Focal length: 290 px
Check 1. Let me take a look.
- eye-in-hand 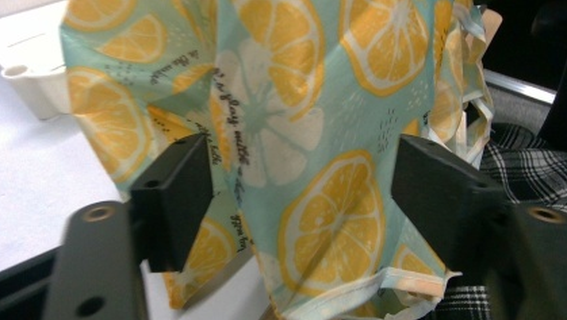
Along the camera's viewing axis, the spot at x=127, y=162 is 13 cm out.
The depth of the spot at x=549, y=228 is 6 cm.
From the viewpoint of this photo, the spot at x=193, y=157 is 9 cm away.
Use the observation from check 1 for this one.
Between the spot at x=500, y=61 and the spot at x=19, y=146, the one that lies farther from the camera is the spot at x=500, y=61.
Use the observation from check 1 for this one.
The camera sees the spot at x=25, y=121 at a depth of 21 cm.
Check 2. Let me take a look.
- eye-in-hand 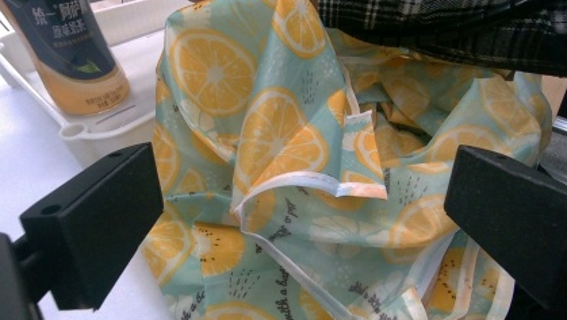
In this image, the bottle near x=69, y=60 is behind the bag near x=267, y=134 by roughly 9 cm.
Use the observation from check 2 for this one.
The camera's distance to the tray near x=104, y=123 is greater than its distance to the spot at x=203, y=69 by 9 cm.
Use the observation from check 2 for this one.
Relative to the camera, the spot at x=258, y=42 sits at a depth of 15 cm.
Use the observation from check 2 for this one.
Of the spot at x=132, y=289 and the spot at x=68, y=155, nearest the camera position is the spot at x=132, y=289.
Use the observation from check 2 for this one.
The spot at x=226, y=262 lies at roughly 14 cm from the camera.
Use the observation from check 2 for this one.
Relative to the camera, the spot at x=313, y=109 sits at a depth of 15 cm.
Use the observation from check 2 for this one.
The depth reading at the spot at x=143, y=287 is 16 cm.
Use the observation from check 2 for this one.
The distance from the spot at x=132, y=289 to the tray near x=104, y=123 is 15 cm.
